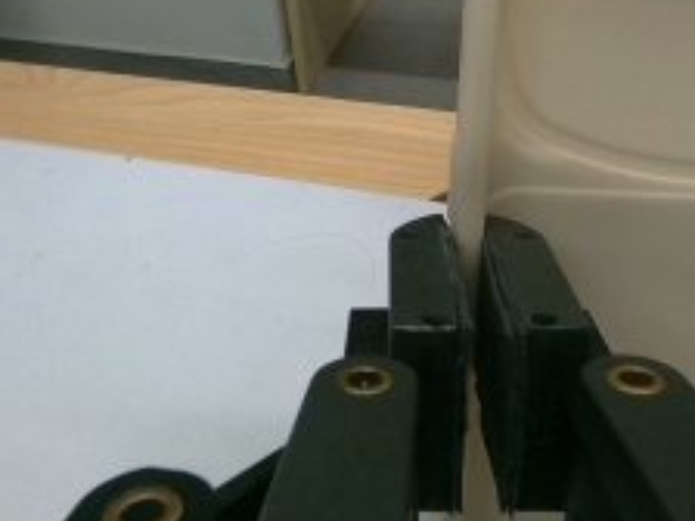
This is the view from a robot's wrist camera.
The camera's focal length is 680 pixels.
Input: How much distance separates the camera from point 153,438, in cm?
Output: 19.6 cm
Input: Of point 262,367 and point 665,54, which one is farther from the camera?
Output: point 262,367
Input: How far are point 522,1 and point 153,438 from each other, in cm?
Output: 15.9 cm
